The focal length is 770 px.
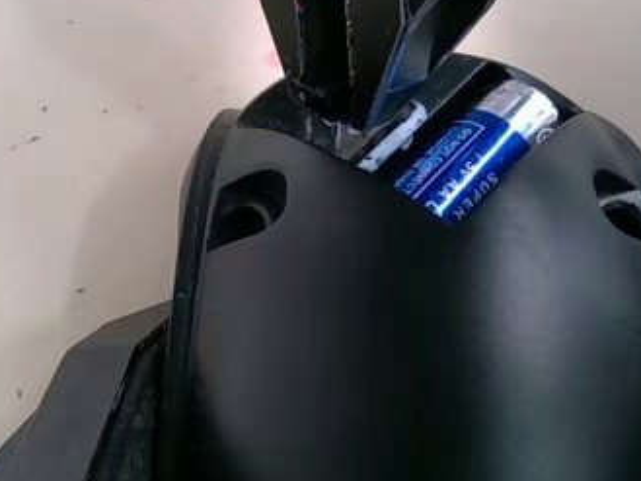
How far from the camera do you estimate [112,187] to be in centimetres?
11.1

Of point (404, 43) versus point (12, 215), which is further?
point (12, 215)

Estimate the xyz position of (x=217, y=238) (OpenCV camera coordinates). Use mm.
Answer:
(-11, 0, 85)

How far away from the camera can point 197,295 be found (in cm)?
8.1

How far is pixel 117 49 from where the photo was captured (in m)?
0.123

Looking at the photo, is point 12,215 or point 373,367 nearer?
point 373,367

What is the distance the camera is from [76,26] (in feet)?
0.412

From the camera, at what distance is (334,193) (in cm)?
8.4

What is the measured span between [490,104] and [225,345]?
0.042 metres

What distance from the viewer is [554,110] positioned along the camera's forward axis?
0.094 metres

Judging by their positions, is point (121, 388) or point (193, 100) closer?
point (121, 388)

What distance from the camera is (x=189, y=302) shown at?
0.081 metres

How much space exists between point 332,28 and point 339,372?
4.0 centimetres

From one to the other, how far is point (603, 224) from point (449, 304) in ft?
0.073

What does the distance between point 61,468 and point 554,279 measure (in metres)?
0.051

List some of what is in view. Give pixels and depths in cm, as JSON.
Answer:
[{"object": "battery", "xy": [478, 150], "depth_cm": 8.7}]

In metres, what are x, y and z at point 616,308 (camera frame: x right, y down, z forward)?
(0.031, 0.007, 0.080)

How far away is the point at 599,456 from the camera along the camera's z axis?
7.2 centimetres
